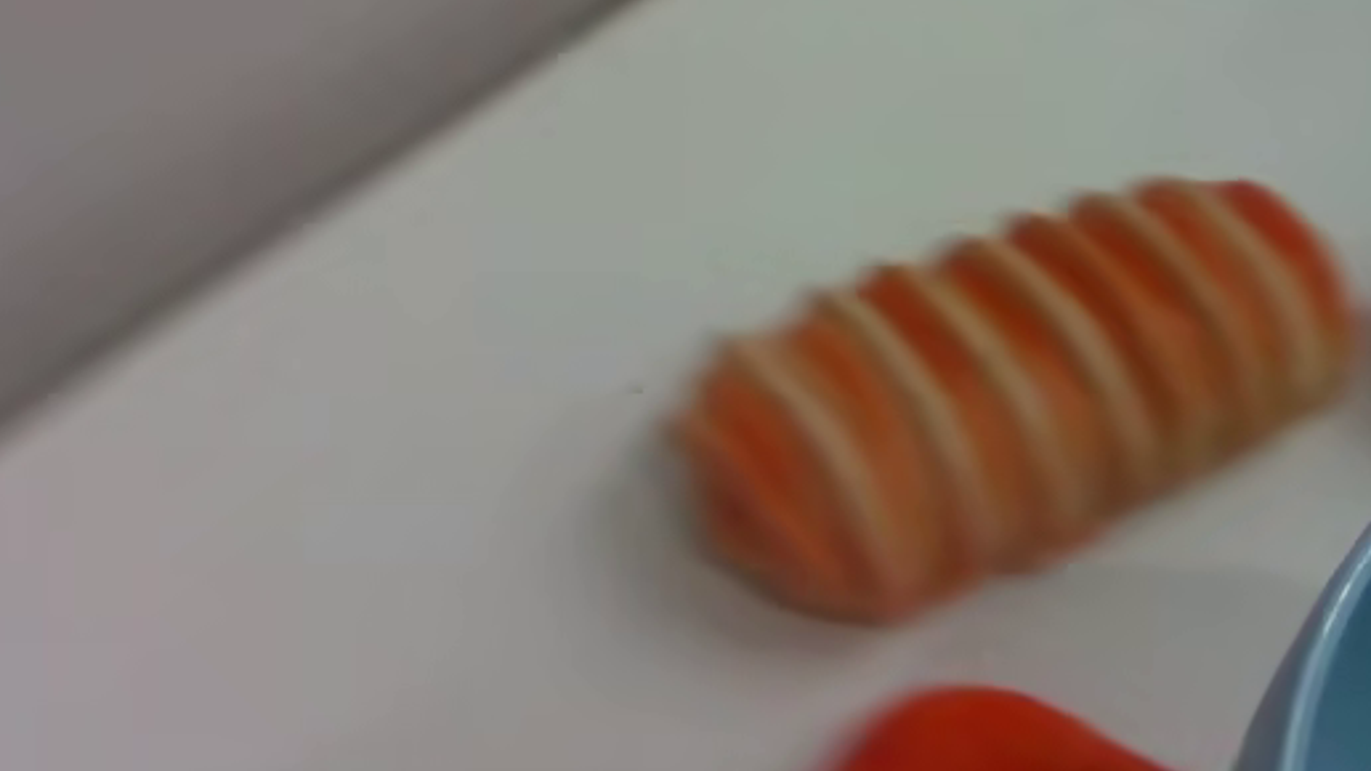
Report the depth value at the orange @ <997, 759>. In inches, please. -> 9.2 in.
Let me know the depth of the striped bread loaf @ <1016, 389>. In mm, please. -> 300 mm.
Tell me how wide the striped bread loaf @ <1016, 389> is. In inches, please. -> 2.5 in.
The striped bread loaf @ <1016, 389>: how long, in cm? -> 14.2 cm.
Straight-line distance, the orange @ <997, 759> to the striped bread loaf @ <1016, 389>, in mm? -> 81 mm.
